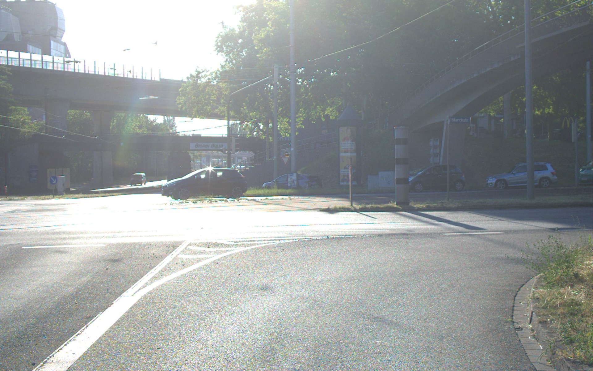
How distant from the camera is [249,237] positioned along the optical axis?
21.5 metres

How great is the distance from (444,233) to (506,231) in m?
1.65

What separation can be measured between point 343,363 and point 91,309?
386 centimetres

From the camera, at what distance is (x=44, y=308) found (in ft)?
36.6

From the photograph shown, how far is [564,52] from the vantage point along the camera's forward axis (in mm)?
49106

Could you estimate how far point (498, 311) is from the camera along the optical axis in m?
11.2

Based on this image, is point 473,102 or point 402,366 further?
point 473,102

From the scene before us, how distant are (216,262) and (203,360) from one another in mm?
7991

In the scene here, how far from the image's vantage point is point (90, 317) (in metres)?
10.6

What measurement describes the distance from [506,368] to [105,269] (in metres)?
8.27

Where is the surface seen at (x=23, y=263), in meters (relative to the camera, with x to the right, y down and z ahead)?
(-4.20, 1.25, 16.35)

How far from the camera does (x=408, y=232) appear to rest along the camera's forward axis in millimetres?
22757

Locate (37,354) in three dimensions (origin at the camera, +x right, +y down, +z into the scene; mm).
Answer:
(-2053, 1367, 8443)

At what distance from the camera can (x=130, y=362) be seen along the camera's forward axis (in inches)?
317

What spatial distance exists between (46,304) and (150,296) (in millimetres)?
1197

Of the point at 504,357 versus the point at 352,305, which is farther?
the point at 352,305

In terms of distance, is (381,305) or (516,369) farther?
(381,305)

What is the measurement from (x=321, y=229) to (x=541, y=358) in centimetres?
1531

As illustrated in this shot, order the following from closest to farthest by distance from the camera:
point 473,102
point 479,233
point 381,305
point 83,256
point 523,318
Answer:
1. point 523,318
2. point 381,305
3. point 83,256
4. point 479,233
5. point 473,102

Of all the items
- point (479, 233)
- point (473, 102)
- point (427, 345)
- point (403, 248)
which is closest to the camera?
point (427, 345)

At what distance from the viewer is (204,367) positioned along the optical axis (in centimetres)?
803

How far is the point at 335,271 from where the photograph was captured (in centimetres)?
1490

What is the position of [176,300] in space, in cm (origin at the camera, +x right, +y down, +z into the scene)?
(-132, 131, 1186)
